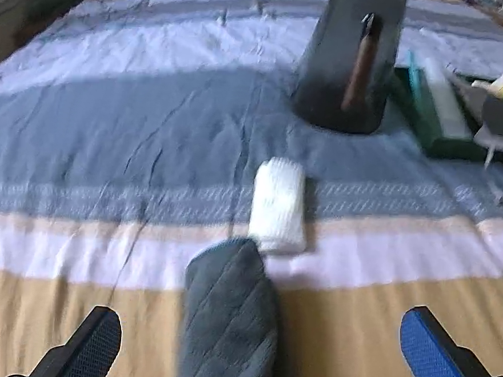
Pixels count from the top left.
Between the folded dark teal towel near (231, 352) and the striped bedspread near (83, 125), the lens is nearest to the folded dark teal towel.
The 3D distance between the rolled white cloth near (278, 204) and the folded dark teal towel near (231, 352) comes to 14.4 centimetres.
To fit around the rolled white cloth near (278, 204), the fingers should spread 4.8 centimetres.
